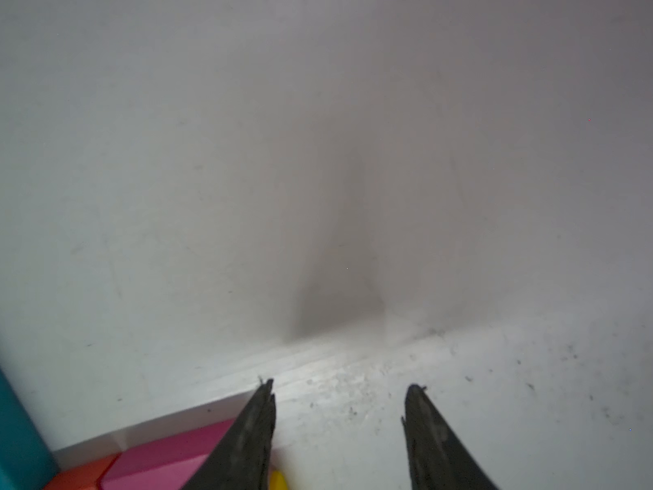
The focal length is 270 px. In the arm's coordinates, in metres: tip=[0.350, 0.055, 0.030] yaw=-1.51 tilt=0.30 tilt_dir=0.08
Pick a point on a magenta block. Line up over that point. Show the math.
Magenta block: at (168, 457)
Spot straight below the gripper: (331, 366)
Error right in the image: about -0.064 m
Error up in the image: about -0.029 m
Image right, in the arm's axes = (cos(yaw), sin(yaw)) = (cos(-1.51), sin(-1.51)) = (0.061, -0.998)
Image up, in the arm's axes = (-sin(yaw), cos(yaw)) = (0.998, 0.061)
Move = error right * image right + error up * image up = -0.064 * (0.061, -0.998) + (-0.029) * (0.998, 0.061) = (-0.033, 0.062) m
Goal = tip + move = (0.350, 0.055) + (-0.033, 0.062) = (0.317, 0.117) m
Distance to move = sqrt((-0.033)^2 + 0.062^2) = 0.070 m
Lined up already (within 0.02 m)? 0.070 >= 0.02, so no
